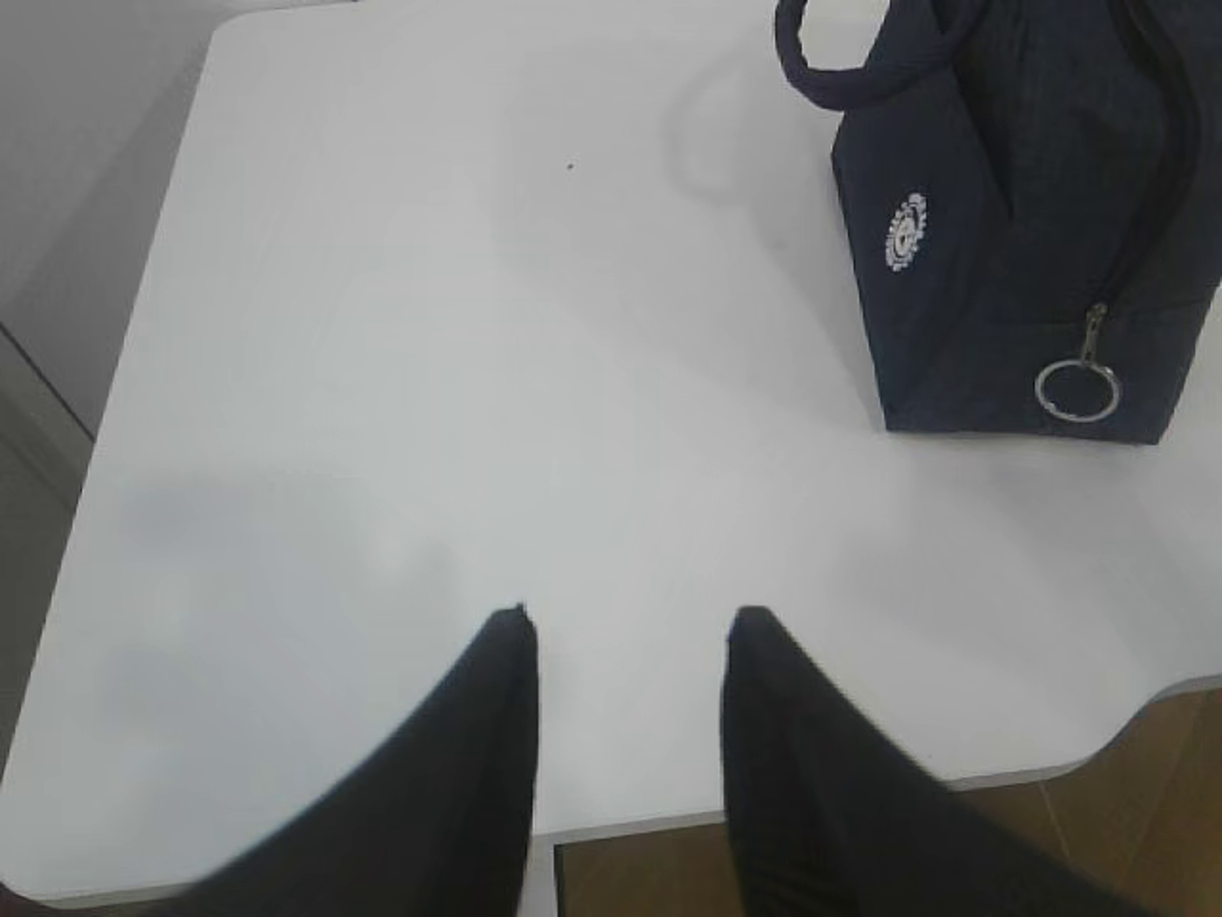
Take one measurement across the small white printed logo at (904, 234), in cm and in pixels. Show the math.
True size: about 3.9 cm
Edges: (891, 271), (919, 195)
Size in the image = sqrt((919 - 891)^2 + (271 - 195)^2) = 81 px
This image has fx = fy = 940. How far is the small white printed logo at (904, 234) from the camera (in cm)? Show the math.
Distance from the camera = focal length * true size / size in the image = 940 * 3.9 / 81 = 45.3 cm
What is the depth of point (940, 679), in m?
0.38
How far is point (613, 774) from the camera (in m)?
0.36
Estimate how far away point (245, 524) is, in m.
0.44
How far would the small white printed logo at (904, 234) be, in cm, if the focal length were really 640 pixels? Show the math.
Distance from the camera = focal length * true size / size in the image = 640 * 3.9 / 81 = 30.8 cm
